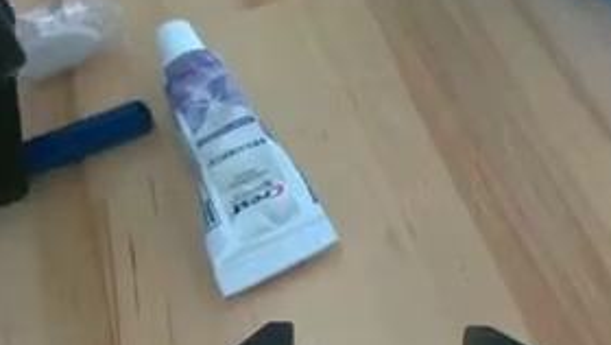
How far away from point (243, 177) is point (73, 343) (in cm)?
6.9

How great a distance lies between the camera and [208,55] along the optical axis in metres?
0.237

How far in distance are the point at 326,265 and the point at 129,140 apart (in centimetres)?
8.8

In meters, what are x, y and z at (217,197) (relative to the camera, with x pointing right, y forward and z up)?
(-0.026, 0.212, -0.008)

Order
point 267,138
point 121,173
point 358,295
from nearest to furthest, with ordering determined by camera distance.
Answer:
point 358,295 → point 267,138 → point 121,173

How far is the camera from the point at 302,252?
0.202 meters

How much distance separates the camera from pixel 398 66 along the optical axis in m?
0.247

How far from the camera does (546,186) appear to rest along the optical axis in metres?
0.207

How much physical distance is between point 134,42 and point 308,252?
125mm

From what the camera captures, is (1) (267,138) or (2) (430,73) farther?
(2) (430,73)

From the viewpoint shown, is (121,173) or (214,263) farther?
(121,173)

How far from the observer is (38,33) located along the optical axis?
26.3cm

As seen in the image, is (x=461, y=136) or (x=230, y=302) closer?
(x=230, y=302)

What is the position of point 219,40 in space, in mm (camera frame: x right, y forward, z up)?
(-32, 270, 49)

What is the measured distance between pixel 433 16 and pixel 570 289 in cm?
11.5

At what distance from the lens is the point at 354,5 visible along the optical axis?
268 millimetres

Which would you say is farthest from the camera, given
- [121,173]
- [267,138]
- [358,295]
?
[121,173]

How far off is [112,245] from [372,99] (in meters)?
0.097

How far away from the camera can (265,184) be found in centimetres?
21.2

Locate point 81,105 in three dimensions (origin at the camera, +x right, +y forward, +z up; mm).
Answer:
(-81, 263, 24)

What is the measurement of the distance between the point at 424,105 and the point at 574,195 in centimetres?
5.7

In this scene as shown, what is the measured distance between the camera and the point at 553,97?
227mm

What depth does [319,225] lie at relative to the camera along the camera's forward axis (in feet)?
0.674
